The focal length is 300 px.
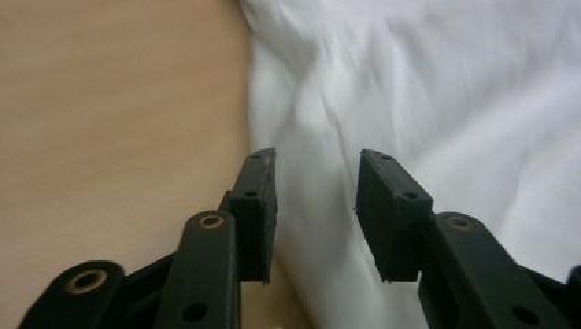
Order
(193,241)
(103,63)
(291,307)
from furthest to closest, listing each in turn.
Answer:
(103,63) → (291,307) → (193,241)

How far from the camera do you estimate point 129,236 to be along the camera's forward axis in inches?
5.64

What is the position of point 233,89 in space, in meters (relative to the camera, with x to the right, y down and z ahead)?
(-0.040, -0.052, 0.208)

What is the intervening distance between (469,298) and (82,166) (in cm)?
18.5

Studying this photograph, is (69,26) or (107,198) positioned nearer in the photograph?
(107,198)

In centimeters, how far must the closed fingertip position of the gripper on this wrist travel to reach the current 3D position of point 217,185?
7.0

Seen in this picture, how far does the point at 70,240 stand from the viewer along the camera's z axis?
0.459 ft

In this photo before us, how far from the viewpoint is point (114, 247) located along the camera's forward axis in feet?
0.459

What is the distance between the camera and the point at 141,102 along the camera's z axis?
19.4cm

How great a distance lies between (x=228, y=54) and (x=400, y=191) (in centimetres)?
19.5

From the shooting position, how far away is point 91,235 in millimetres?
142

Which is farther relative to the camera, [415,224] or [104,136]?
[104,136]

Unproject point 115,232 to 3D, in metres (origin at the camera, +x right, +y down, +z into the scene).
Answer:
(-0.085, 0.033, 0.144)

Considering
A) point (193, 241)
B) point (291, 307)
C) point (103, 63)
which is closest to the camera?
point (193, 241)

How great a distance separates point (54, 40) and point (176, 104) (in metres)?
0.122

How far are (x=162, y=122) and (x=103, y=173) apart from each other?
45mm

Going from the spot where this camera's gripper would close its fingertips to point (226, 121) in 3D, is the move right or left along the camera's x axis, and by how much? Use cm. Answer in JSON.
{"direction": "left", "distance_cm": 5.0}

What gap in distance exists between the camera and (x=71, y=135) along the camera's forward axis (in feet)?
0.572

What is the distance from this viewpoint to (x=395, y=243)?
0.253 ft

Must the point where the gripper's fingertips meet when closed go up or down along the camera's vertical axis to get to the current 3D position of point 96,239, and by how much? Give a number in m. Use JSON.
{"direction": "down", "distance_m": 0.028}

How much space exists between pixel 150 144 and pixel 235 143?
0.050 m

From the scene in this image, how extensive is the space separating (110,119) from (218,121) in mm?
66

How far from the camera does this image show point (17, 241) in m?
0.137

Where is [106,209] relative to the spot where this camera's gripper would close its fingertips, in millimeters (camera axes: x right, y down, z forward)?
(-103, 15, 37)

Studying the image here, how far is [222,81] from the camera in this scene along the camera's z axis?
8.34 inches

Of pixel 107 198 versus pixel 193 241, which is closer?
pixel 193 241

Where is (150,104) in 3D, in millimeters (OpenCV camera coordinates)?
(-92, -39, 193)
